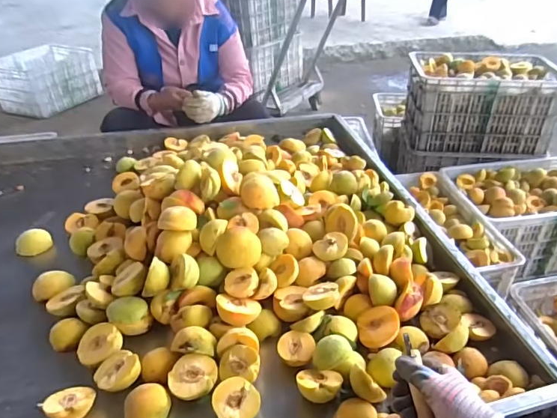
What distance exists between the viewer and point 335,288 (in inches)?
27.28

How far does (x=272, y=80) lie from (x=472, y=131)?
114.1cm

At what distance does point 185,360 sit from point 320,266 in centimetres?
27.6

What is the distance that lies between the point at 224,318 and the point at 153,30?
3.623 ft

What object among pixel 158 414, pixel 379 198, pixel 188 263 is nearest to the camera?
pixel 158 414

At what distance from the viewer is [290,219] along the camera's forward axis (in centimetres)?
86.2

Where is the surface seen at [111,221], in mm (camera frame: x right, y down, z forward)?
(-363, 34, 996)

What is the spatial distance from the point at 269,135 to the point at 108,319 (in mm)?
845

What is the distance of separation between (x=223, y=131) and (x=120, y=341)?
2.926 feet

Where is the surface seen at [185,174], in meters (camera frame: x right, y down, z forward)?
(-0.172, -0.060, 0.855)

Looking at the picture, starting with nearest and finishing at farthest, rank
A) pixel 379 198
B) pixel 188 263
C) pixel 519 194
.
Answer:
pixel 188 263, pixel 379 198, pixel 519 194

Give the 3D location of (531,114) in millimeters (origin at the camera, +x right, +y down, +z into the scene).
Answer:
(901, -331, 1456)

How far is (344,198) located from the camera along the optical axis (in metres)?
0.969

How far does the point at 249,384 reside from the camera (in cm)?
58.4

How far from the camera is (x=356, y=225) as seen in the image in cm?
81.5

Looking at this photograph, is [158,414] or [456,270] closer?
[158,414]

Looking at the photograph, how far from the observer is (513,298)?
0.920m

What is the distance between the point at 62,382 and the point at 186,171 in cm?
41.3

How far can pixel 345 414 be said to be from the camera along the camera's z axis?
0.543 m

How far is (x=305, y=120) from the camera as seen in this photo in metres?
1.417

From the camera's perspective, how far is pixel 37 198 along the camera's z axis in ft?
3.874

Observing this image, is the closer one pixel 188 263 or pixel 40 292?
pixel 188 263

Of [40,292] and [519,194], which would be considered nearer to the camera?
[40,292]
